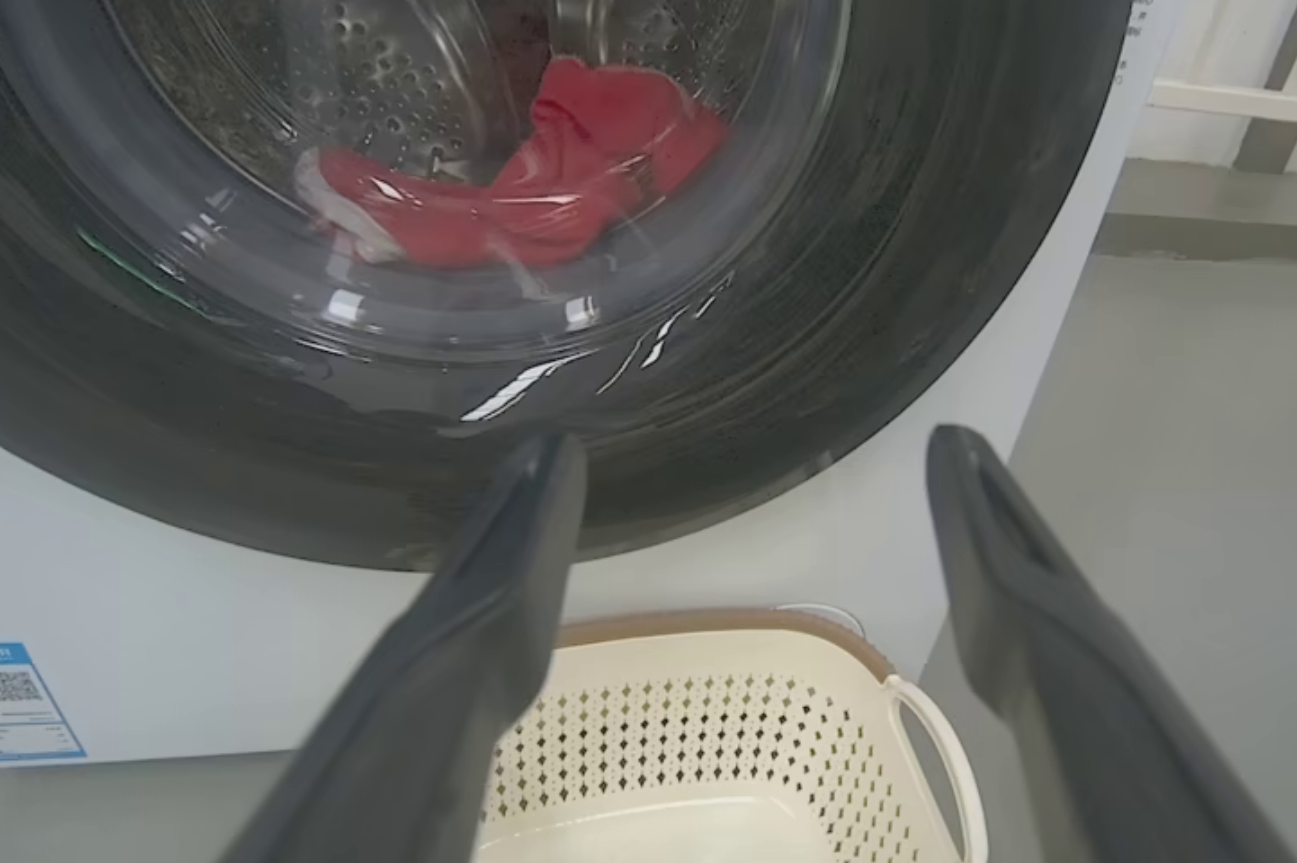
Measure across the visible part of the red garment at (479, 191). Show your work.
True span ≈ 17.8 cm
Edge pixels: (349, 241), (702, 106)
Span in pixels = sqrt((702 - 349)^2 + (241 - 106)^2) = 378 px
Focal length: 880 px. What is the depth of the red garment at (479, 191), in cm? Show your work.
Depth = focal length * true span / span in pixels = 880 * 17.8 / 378 = 41.4 cm
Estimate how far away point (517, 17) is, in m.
0.397
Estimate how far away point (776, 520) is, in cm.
47.3
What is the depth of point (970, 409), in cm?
44.7
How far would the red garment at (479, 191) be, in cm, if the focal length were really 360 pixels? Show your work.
Depth = focal length * true span / span in pixels = 360 * 17.8 / 378 = 17.0 cm
